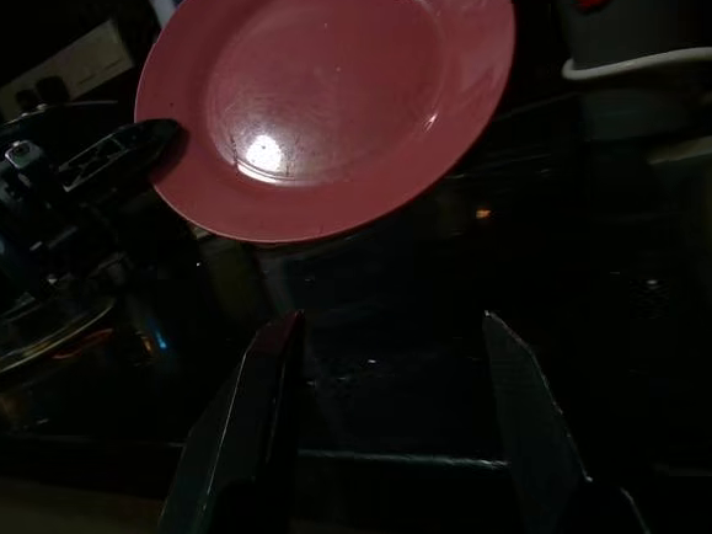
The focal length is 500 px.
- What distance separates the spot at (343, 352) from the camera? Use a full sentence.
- Looking through the camera, the spot at (343, 352) is about 26.6 centimeters away.
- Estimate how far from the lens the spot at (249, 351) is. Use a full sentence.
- The camera is separated from the spot at (249, 351) by 8.8 centimeters.
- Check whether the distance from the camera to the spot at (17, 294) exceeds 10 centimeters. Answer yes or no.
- Yes.
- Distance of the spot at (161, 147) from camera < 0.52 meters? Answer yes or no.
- Yes.
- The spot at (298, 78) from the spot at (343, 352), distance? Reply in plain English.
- Straight-line distance, the spot at (298, 78) to the spot at (343, 352): 15.7 centimeters.
